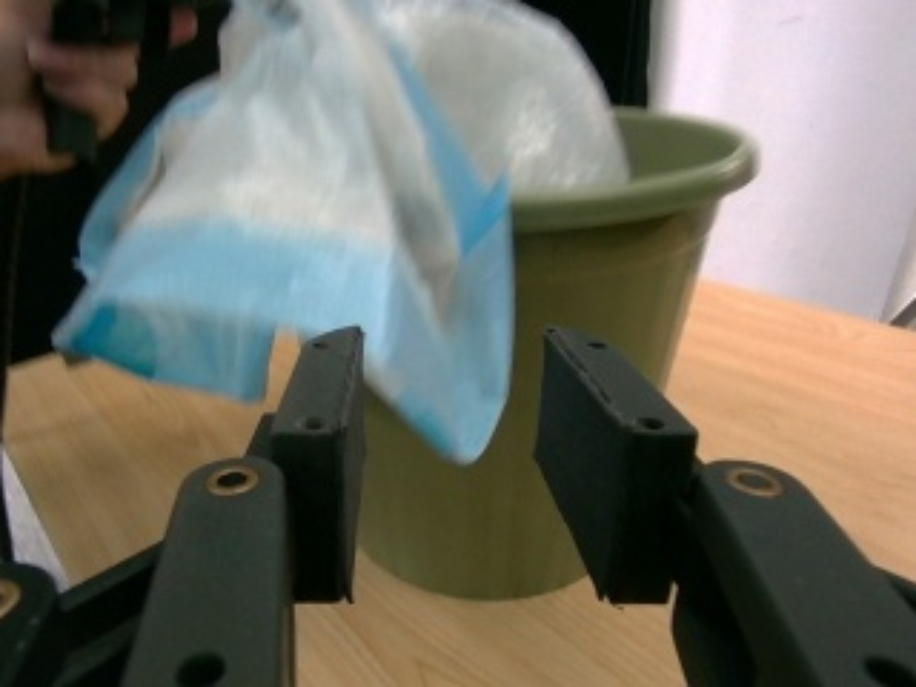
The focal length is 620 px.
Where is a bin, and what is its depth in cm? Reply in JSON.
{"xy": [639, 259], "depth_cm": 21.2}
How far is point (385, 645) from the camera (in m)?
0.28
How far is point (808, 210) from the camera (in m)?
1.65
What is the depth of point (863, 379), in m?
0.45
